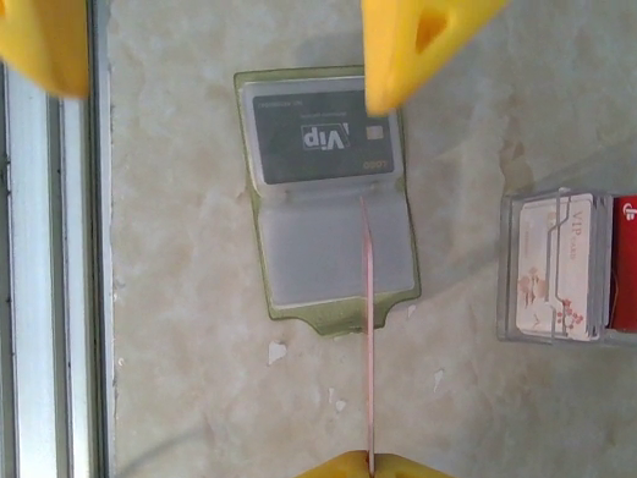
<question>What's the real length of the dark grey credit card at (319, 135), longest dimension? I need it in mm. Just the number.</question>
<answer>84</answer>
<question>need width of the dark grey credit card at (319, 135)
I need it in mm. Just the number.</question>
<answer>54</answer>
